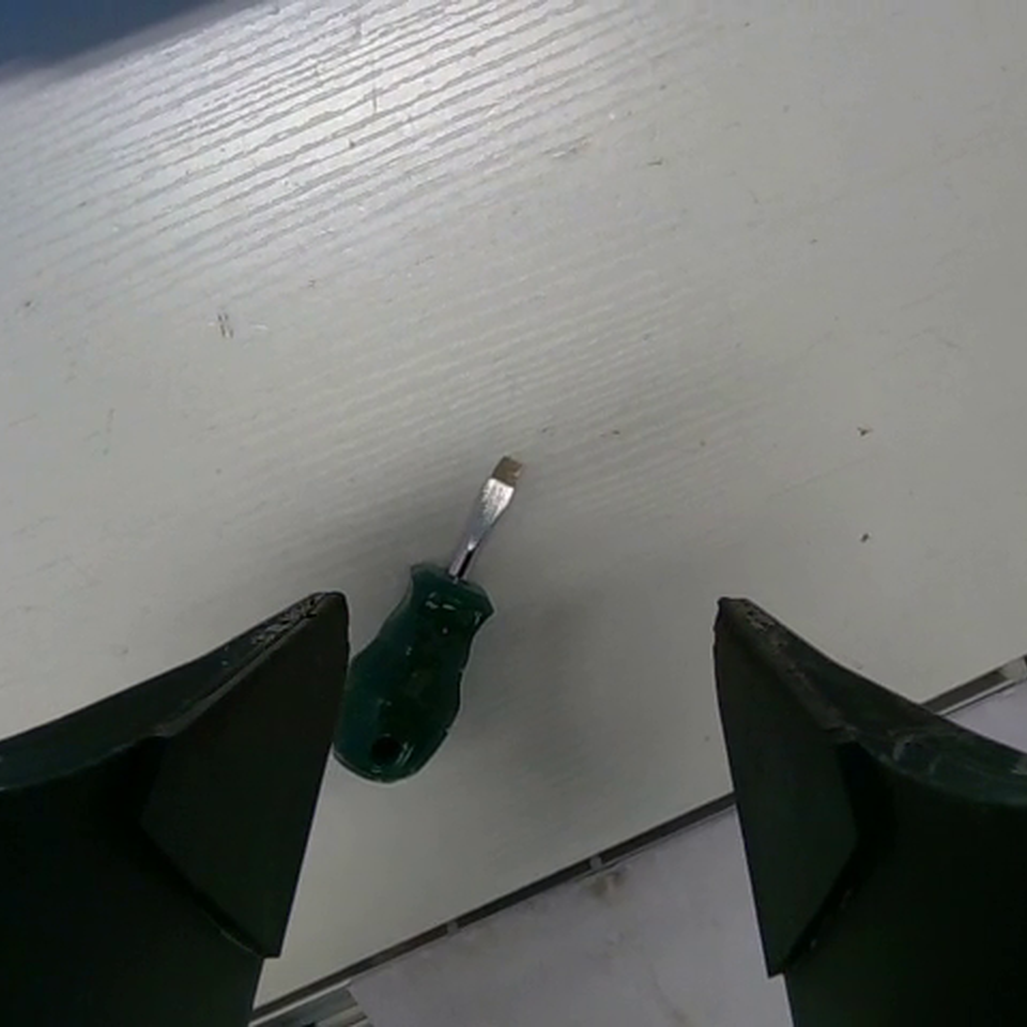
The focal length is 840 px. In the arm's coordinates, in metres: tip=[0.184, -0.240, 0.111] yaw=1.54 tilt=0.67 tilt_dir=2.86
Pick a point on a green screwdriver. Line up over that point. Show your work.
Green screwdriver: at (416, 675)
Spot straight below the gripper: (476, 501)
Error right in the image ≈ -0.020 m
Error up in the image ≈ -0.042 m
Image right, in the arm's axes = (cos(yaw), sin(yaw)) = (cos(1.54), sin(1.54)) = (0.031, 1.000)
Image up, in the arm's axes = (-sin(yaw), cos(yaw)) = (-1.000, 0.031)
Move = error right × image right + error up × image up = -0.020 × (0.031, 1.000) + (-0.042) × (-1.000, 0.031) = (0.041, -0.021) m
Goal = tip + move = (0.184, -0.240) + (0.041, -0.021) = (0.225, -0.261) m
Distance to move = √(0.041² + (-0.021)²) = 0.046 m
Lined up already (within 0.02 m)? 0.046 ≥ 0.02, so no
